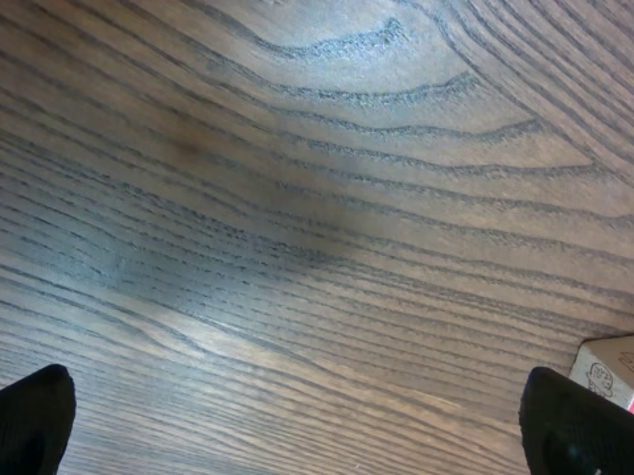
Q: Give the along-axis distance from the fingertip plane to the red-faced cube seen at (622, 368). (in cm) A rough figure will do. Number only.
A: 7
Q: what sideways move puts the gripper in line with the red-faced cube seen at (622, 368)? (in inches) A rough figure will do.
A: right 6
